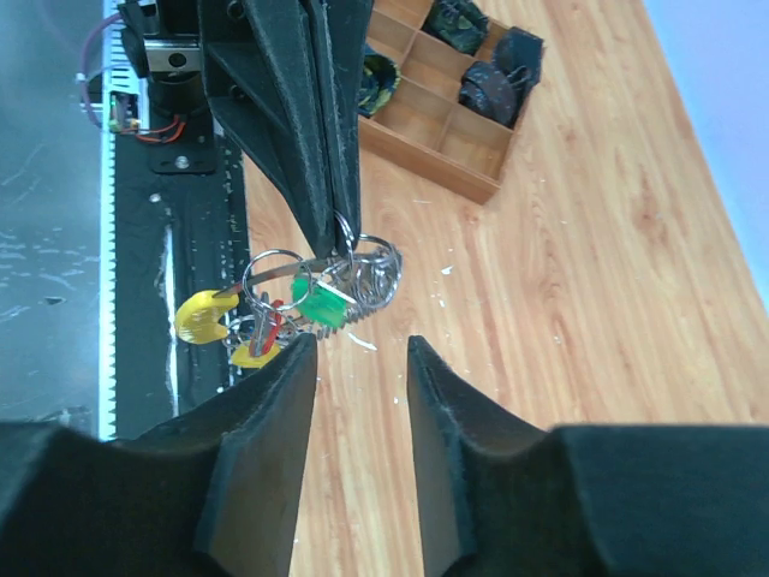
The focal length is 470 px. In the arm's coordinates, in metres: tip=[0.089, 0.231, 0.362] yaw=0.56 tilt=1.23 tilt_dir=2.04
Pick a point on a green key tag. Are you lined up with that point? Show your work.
Green key tag: pixel (325, 307)
Going straight down, the gripper lands at: (287, 420)
Gap right in the picture ~ -0.011 m (measured parallel to the ground, though from here the point appears right of the landing spot)
Gap up in the picture ~ 0.012 m
Picture right, in the arm's axes = (cos(yaw), sin(yaw)) = (cos(0.56), sin(0.56)) = (0.847, 0.531)
Picture up, in the arm's axes = (-sin(yaw), cos(yaw)) = (-0.531, 0.847)
Move = gap right * picture right + gap up * picture up = -0.011 * (0.847, 0.531) + 0.012 * (-0.531, 0.847) = (-0.016, 0.004) m
New position = tip + move = (0.089, 0.231) + (-0.016, 0.004) = (0.073, 0.235) m
Length of the move = sqrt((-0.016)**2 + 0.004**2) = 0.016 m
Lined up (within 0.02 m)? 0.016 < 0.02, so yes
